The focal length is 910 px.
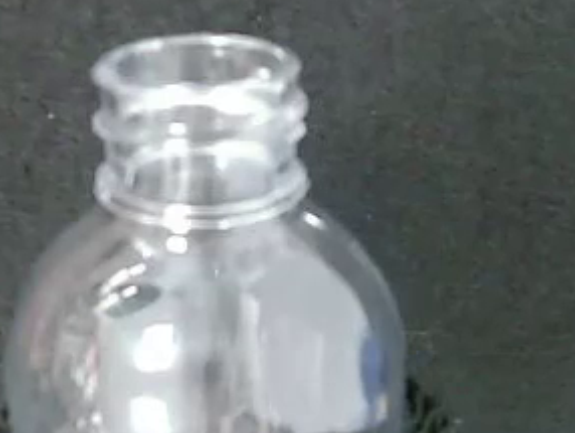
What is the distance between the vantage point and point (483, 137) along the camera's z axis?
18.7 cm

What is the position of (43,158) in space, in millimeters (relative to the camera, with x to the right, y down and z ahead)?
(-47, -11, 175)

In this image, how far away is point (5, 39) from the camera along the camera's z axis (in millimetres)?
174

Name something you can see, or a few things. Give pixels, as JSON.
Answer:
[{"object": "clear open bottle", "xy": [202, 327]}]

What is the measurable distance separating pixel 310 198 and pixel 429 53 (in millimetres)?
37

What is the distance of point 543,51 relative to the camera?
0.616ft

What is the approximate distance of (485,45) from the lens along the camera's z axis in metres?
0.186

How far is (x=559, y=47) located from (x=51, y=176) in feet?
0.342

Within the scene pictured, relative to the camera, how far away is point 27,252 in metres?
0.175

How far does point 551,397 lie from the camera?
19.0 centimetres

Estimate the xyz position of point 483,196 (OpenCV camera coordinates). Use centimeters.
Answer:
(4.0, -0.4, 18.7)

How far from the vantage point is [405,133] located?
185 mm

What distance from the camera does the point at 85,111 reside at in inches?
6.94

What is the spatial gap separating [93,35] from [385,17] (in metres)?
0.057

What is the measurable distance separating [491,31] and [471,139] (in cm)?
2.2
